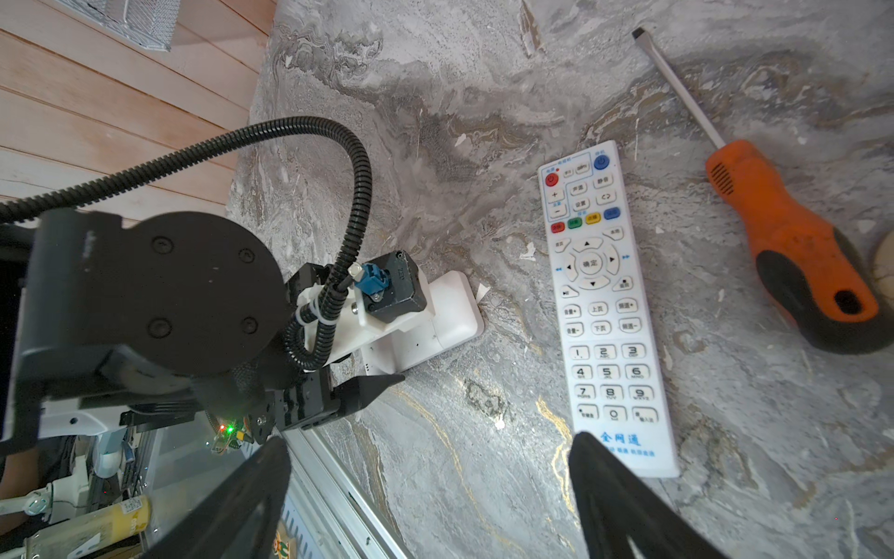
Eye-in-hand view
- tool-frame planar fingertip move to the screwdriver near (755, 194) (centimeters): 16.2 right and 5.2 up
- the keypad remote near (604, 310) lateral displacement from the fingertips (centimeters): 10.6 right
- approach-axis distance from fingertips to the screwdriver near (755, 194) (centimeters): 8.9
- depth of the keypad remote near (604, 310) (centimeters): 18.3
